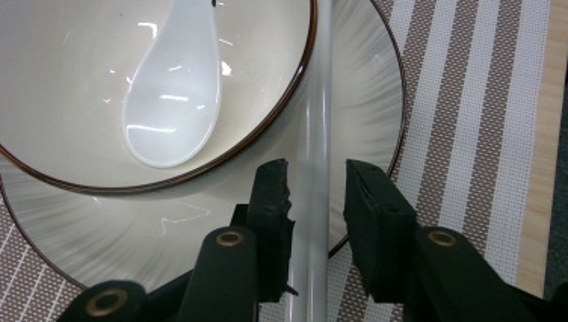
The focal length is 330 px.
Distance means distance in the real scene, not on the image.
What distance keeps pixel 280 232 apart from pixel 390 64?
100 mm

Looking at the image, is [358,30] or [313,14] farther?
[358,30]

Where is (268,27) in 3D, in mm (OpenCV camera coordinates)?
(-7, -57, 141)

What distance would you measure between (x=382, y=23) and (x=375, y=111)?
0.038 m

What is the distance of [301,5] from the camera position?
11.0 centimetres

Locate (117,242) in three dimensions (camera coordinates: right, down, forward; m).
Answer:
(-0.074, 0.036, 0.146)

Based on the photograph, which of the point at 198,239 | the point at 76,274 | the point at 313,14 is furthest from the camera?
the point at 198,239

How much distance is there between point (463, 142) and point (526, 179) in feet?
0.108

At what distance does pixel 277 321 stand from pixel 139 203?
0.084m

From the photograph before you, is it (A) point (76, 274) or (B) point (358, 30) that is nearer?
(A) point (76, 274)

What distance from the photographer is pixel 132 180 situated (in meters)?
0.125

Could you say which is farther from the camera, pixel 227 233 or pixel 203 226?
pixel 203 226

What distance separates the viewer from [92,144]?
0.134 metres

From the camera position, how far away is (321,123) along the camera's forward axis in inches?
5.42

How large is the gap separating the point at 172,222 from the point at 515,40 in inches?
7.86

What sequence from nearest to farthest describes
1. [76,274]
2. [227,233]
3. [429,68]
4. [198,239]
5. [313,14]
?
[227,233], [313,14], [76,274], [198,239], [429,68]

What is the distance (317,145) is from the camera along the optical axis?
129mm

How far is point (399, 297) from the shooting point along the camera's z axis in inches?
2.98

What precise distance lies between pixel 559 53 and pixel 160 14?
0.668 feet

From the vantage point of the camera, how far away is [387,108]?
0.140 meters

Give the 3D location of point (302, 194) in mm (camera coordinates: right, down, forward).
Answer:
(7, 12, 121)

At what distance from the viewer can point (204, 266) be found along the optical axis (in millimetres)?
62

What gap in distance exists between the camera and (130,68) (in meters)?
0.159
